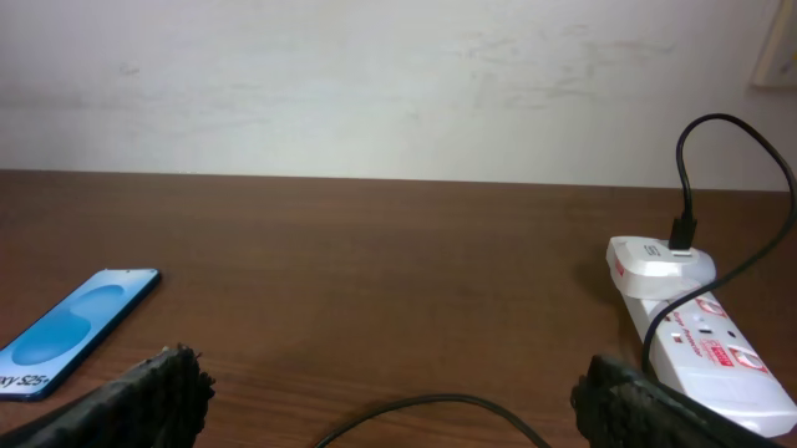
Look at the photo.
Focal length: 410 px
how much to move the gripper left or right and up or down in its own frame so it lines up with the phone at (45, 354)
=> left by 29.2 centimetres; down by 16.7 centimetres
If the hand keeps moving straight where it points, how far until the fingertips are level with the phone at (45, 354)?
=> 18.4 centimetres
